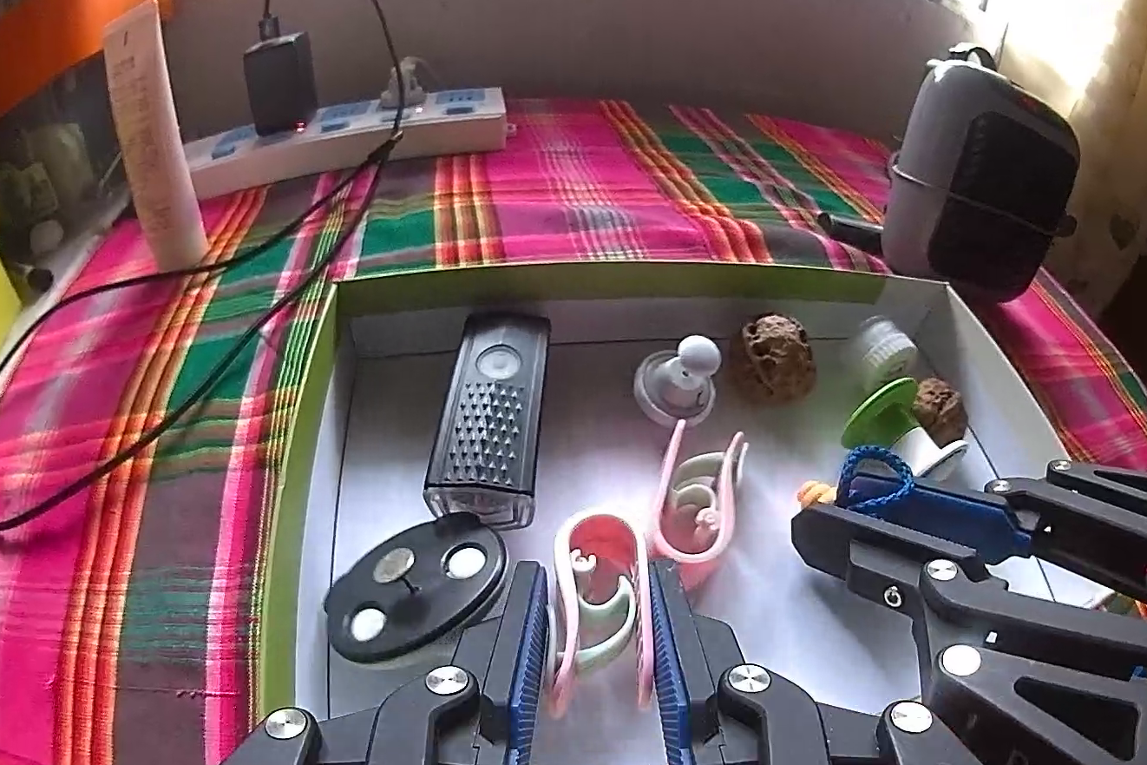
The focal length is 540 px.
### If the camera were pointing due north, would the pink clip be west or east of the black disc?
east

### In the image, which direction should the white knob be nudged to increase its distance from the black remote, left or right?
right

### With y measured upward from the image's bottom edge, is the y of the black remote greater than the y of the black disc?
yes

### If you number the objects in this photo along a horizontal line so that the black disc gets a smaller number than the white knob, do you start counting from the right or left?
left

